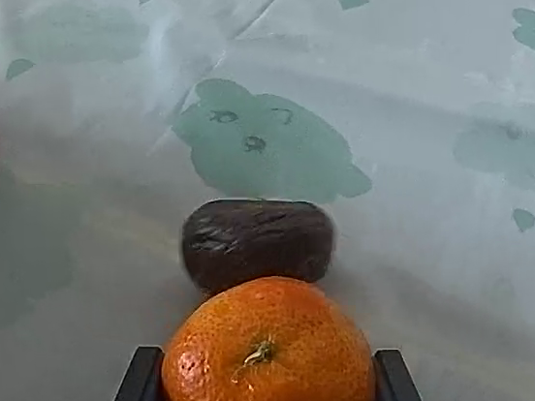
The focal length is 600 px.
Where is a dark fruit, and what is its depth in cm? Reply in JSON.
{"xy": [233, 241], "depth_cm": 13.7}
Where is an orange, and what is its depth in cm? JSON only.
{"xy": [265, 373], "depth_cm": 9.7}
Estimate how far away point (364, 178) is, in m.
0.174
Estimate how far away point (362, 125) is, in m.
0.189
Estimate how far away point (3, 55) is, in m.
0.226
